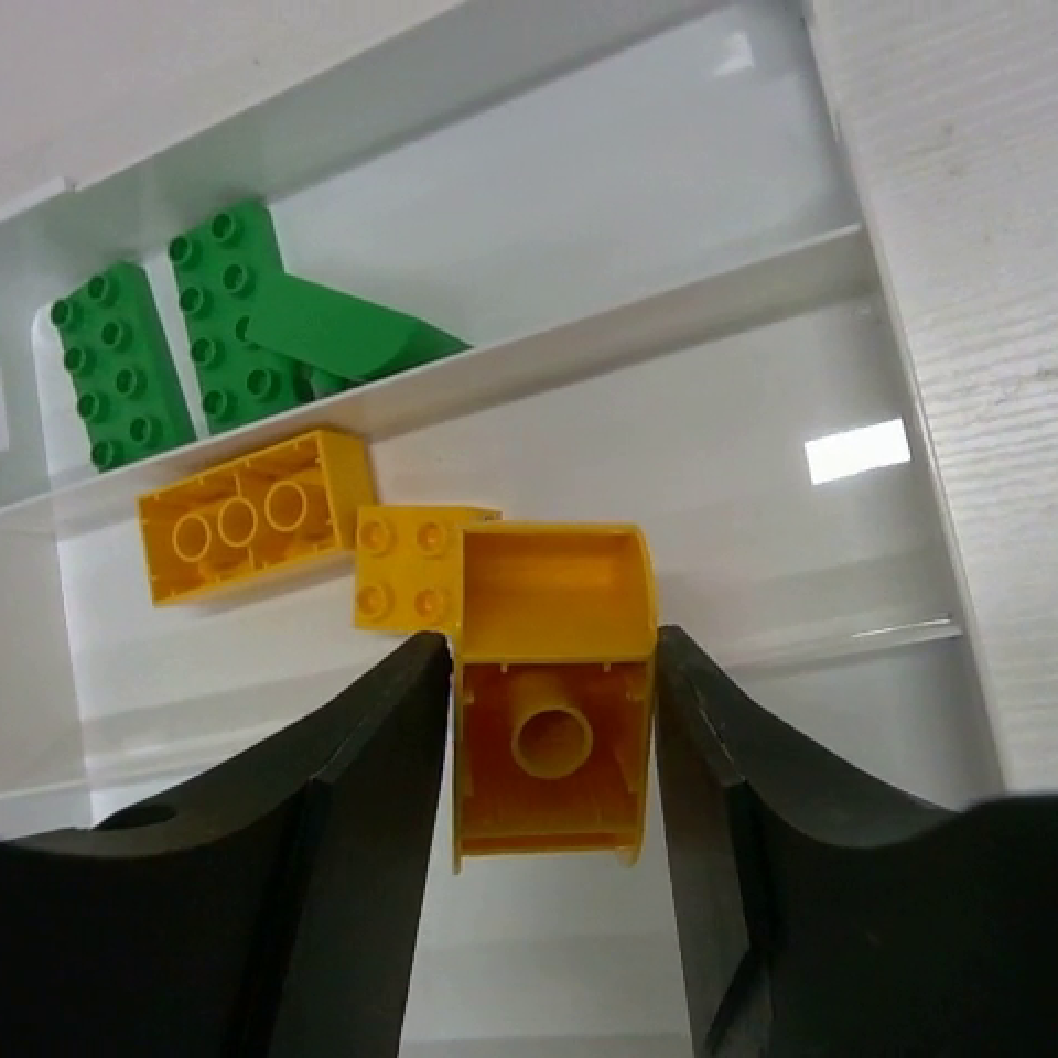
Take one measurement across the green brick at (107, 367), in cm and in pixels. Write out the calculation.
Real span ≈ 3.1 cm
Opposite edges: (73, 379), (168, 349)
Span in the image = √((168 - 73)² + (379 - 349)²) = 100 px
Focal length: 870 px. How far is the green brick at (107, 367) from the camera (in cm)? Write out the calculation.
Distance from the camera = focal length × real span / span in the image = 870 × 3.1 / 100 = 27.0 cm
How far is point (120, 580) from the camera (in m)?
0.27
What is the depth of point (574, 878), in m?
0.21
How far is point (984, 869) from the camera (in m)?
0.03
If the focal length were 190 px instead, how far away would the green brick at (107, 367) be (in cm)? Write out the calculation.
Distance from the camera = focal length × real span / span in the image = 190 × 3.1 / 100 = 5.9 cm
